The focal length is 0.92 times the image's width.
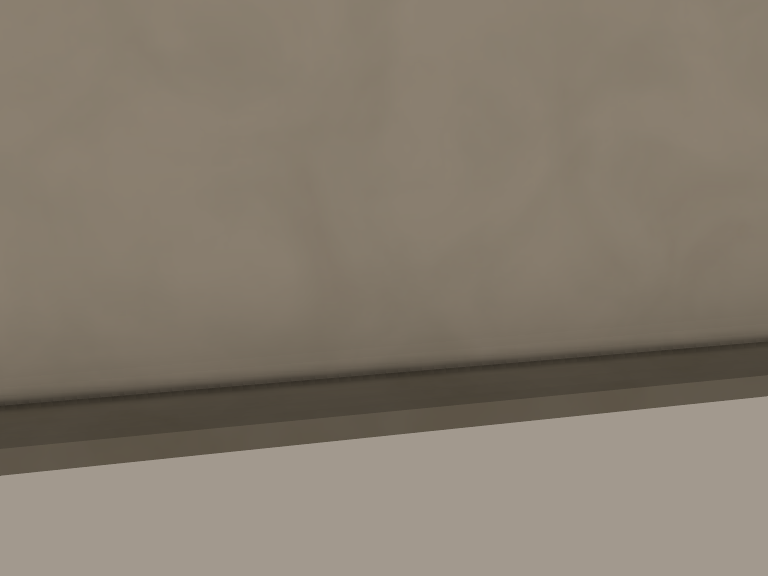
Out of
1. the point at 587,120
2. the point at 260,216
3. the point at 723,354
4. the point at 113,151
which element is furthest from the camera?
the point at 723,354

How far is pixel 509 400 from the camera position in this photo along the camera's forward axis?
142.4 cm

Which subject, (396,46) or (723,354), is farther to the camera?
(723,354)

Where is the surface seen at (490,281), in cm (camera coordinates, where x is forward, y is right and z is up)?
(157.2, 23.5, 1.4)

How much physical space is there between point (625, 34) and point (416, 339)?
78.7 cm

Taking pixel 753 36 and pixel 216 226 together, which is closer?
pixel 216 226

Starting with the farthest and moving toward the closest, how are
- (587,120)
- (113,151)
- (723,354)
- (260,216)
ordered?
(723,354) → (587,120) → (260,216) → (113,151)

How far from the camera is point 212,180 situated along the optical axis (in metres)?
1.39

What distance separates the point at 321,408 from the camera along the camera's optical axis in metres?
1.38

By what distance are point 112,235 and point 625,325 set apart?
115.0cm

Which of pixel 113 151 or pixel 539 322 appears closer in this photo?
pixel 113 151

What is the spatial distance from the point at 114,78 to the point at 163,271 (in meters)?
0.37

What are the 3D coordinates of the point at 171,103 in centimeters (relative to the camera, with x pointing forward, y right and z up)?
(133.8, -39.9, 34.7)

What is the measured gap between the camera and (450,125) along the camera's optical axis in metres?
1.47

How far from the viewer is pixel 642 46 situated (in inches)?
59.97

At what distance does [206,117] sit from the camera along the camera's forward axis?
1.36m

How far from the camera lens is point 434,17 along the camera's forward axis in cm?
141.0

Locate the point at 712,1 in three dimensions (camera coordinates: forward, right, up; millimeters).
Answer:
(1535, 708, 618)

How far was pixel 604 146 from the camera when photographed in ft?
5.11

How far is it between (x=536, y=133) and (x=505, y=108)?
0.09 m

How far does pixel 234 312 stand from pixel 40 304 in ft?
1.20

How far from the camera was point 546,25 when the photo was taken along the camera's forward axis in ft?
4.81

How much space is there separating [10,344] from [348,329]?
2.173ft
